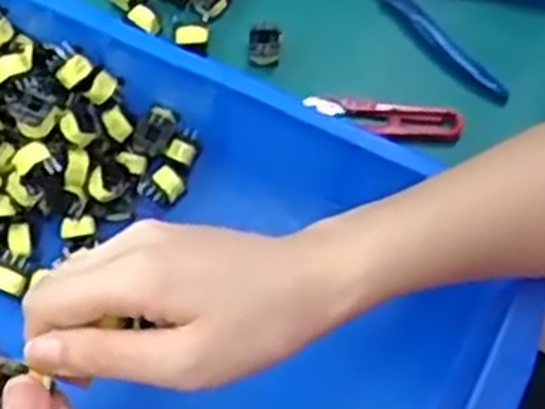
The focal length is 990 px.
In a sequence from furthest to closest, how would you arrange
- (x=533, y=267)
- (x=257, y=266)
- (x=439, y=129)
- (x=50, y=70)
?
(x=439, y=129)
(x=50, y=70)
(x=533, y=267)
(x=257, y=266)

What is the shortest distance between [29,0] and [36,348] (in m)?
0.208

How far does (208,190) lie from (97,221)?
2.63 inches

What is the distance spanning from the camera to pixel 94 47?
1.643 feet

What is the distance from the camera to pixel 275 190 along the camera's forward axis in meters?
0.556

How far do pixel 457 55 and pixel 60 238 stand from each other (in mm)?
247

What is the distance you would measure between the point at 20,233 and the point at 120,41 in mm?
117

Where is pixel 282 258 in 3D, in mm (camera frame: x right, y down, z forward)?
(4, 21, 390)

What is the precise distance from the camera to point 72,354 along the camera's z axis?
35.6 cm

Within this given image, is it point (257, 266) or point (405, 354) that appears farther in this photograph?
point (405, 354)

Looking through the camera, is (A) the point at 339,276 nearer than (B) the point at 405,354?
Yes

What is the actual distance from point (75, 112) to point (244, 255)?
0.526 ft

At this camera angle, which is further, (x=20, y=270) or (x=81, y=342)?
(x=20, y=270)

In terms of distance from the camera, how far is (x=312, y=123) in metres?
0.478

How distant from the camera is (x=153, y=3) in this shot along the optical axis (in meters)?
0.580

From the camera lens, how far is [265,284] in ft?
1.230

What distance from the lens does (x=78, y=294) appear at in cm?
35.5

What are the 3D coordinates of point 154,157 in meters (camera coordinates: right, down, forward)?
(-0.064, -0.025, 0.532)

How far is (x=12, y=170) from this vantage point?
500 mm

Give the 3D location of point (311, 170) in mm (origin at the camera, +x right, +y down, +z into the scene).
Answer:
(21, -19, 550)

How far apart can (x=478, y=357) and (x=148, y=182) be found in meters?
0.198

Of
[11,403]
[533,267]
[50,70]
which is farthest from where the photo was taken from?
[50,70]

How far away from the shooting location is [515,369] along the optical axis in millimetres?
445
